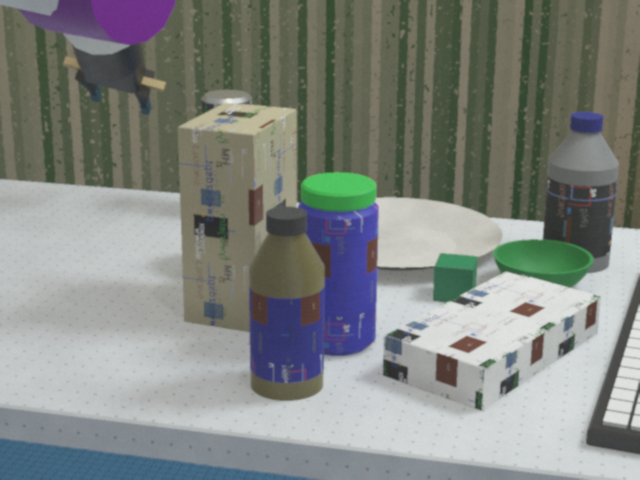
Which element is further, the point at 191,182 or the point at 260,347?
the point at 191,182

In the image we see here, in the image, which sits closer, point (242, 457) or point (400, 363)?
point (242, 457)

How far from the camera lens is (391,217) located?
1281 millimetres

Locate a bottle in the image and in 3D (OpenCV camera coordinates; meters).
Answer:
(582, 190), at (0.245, -0.046, 1.124)

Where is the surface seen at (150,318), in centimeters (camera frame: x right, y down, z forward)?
(-14.7, 6.8, 104.5)

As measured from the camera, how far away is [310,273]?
875 millimetres

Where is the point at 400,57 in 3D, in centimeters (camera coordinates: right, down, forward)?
(23.3, -52.8, 348.7)

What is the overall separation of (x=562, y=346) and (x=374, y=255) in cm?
16.9

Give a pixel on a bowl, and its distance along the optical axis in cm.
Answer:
[544,260], 114.8 cm

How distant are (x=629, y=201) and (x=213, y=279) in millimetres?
2975

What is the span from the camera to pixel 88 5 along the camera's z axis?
1.010 metres

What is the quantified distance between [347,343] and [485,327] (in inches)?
4.36

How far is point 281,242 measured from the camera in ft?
2.864

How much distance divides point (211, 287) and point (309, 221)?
126 millimetres

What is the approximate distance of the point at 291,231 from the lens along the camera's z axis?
87.0cm

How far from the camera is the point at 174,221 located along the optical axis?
129.0 cm

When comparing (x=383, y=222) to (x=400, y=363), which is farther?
(x=383, y=222)

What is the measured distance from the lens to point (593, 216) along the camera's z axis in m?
1.133

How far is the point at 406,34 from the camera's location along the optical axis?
11.378 feet
